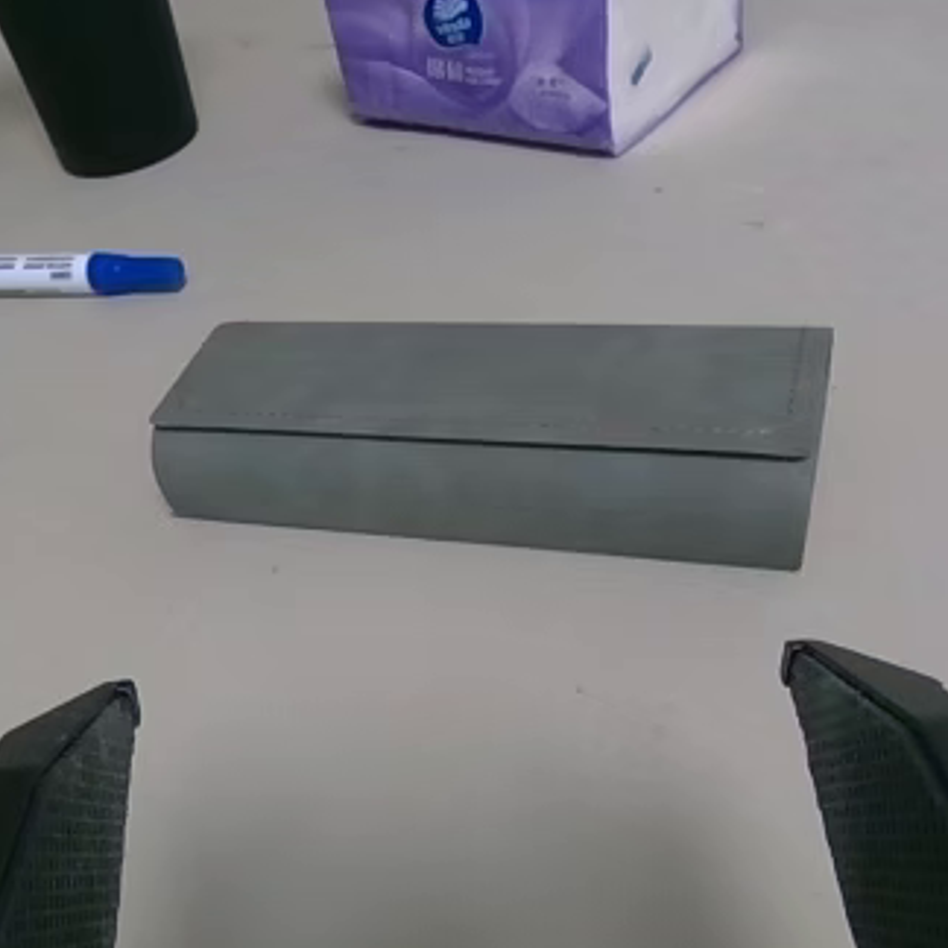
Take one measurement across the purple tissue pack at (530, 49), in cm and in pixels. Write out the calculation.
Actual size ≈ 14.4 cm
Edges: (337, 49), (735, 49)
Apparent size = 735 - 337 = 398 px
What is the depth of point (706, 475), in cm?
23.5
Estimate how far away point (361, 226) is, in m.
0.388
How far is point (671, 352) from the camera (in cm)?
25.6
